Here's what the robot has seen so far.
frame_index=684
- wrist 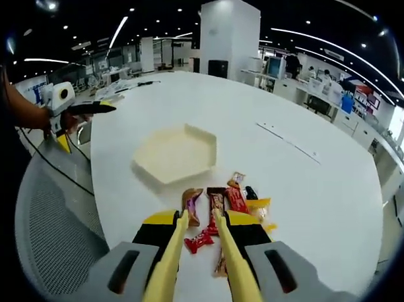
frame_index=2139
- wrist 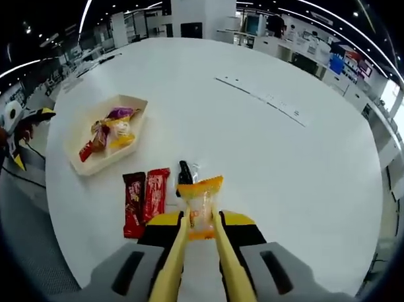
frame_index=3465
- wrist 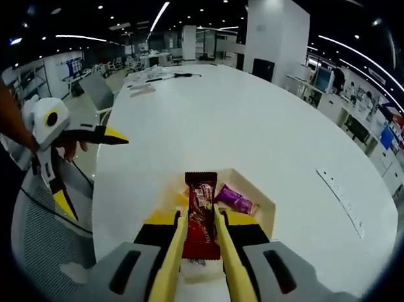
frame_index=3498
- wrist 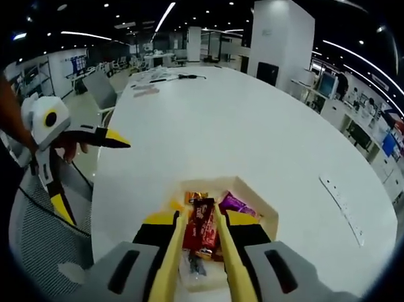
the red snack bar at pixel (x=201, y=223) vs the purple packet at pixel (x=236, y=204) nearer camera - The red snack bar.
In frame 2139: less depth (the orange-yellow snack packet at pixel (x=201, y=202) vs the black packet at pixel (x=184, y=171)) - The orange-yellow snack packet.
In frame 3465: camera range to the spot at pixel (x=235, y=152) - 35.9 cm.
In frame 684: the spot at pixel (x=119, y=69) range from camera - 425.3 cm.
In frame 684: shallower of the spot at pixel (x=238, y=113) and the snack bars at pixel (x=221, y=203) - The snack bars at pixel (x=221, y=203).
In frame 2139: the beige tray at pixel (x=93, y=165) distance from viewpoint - 17.9 cm.
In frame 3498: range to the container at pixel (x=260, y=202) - 22.6 cm.
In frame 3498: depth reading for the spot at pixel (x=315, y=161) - 35.1 cm.
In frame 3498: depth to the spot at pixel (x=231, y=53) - 501.2 cm.
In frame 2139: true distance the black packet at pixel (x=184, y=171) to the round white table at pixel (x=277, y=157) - 16.1 cm.
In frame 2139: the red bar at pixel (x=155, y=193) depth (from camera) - 16.8 cm.
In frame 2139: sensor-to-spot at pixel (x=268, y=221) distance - 16.0 cm.
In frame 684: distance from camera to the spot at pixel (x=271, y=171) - 32.2 cm.
